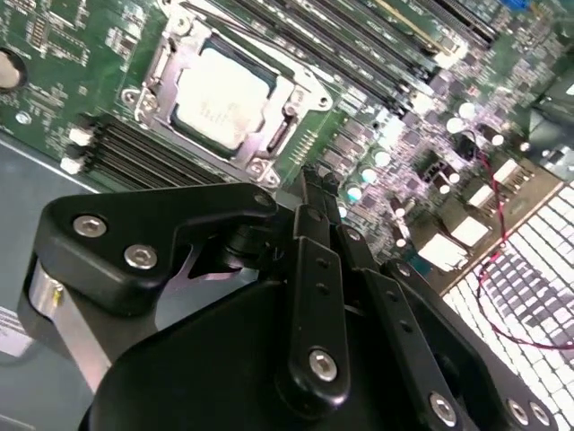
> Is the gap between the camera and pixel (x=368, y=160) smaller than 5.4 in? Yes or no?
no
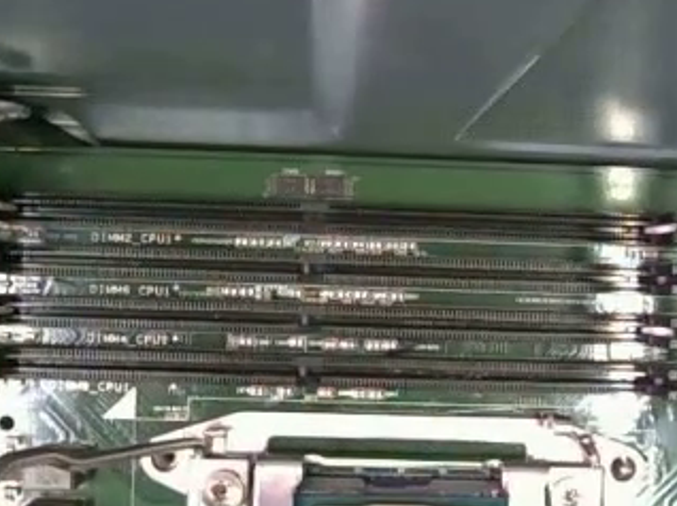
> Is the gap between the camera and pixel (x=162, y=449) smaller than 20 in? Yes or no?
yes
